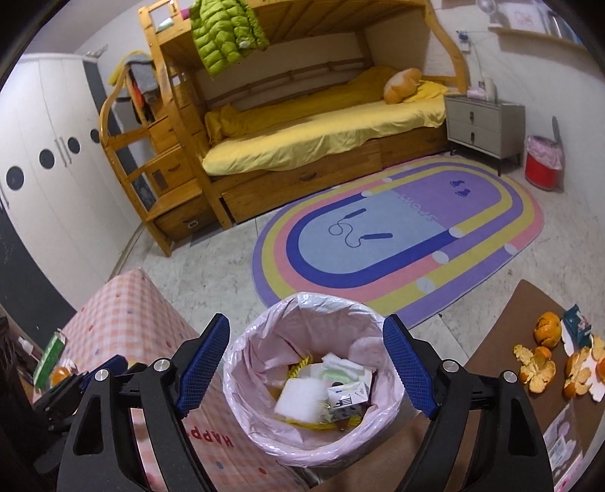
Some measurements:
[request] distance camera the spot at [359, 197]
(Unit: centimetres)
[reply] 112.6 centimeters
[request] Tell me: the spot at [228, 278] or the spot at [363, 265], which is nearer the camera?
[reply] the spot at [363, 265]
[request] Could you tell me how far apart the spot at [314, 143] and the spot at [355, 203] really are? (Unit: centimetres)
[reply] 38.0 centimeters
[request] Verify: the spot at [247, 112] has smaller depth from the camera than the spot at [355, 203].
[reply] no
[request] From where this photo was taken, how far away is the spot at [314, 143]? (Unit: centimetres)
[reply] 109.3 centimeters
